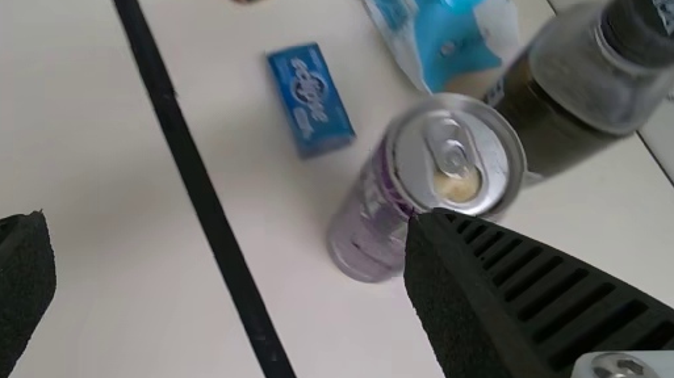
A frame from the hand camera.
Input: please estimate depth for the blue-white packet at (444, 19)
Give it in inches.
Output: 13
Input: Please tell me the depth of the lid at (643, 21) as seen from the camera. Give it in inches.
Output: 9
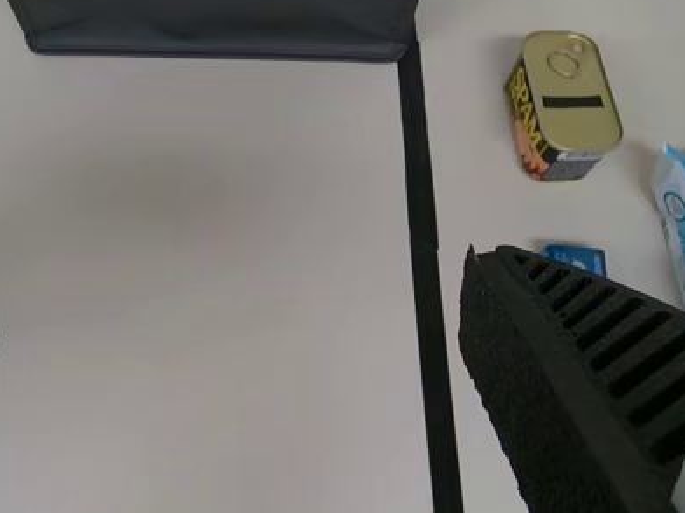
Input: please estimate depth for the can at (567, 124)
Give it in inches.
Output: 18
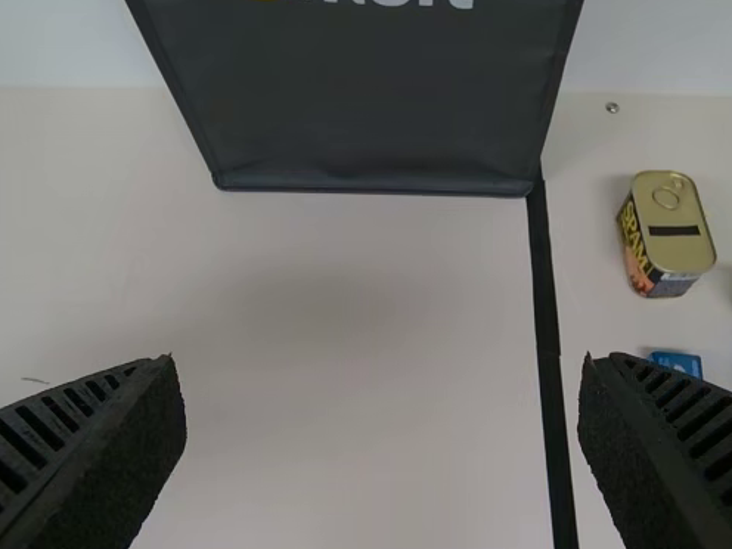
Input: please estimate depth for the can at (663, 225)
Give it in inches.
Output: 19
